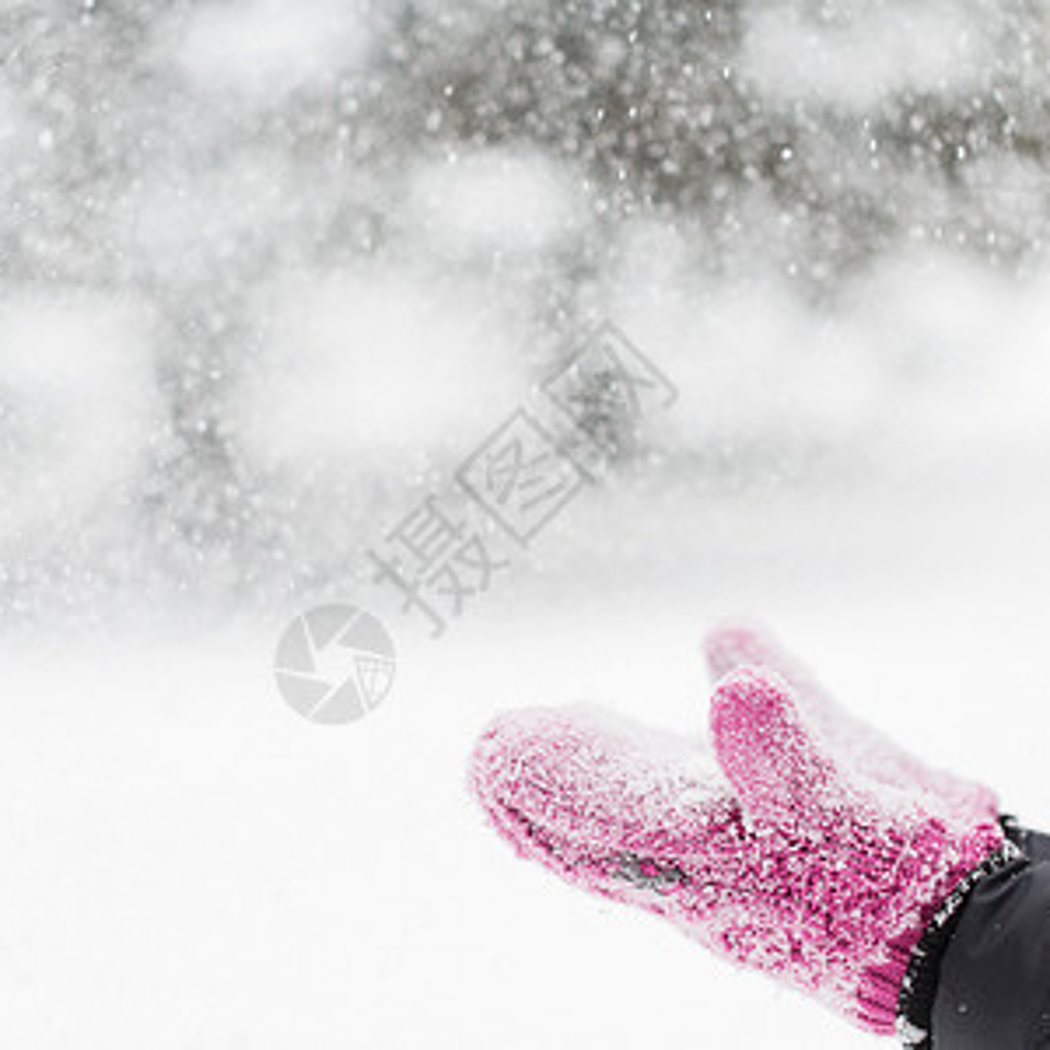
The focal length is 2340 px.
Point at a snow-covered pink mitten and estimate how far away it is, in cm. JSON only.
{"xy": [743, 838], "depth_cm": 98.7}
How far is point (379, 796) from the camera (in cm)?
136.8
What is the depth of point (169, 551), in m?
1.413
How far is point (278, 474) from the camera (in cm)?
142.6
